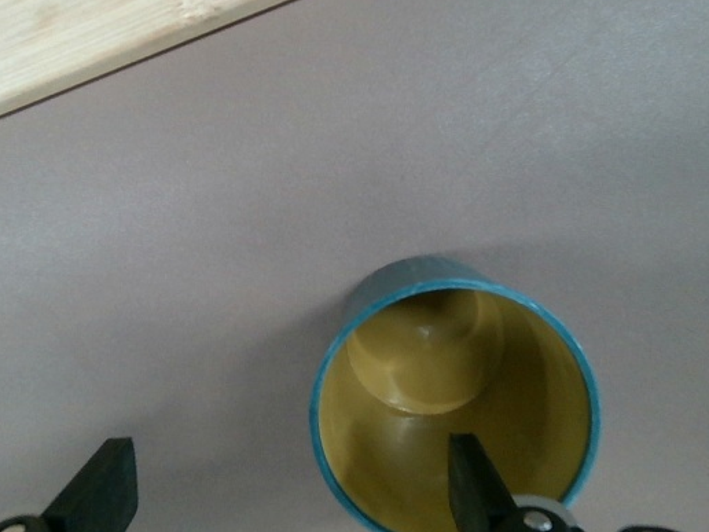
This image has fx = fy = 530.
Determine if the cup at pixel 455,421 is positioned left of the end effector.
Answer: No
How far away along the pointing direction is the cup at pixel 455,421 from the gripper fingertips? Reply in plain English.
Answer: I'd say 64 millimetres.
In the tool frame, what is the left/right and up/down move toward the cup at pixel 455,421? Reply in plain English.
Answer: Go 67 millimetres right and 22 millimetres down.
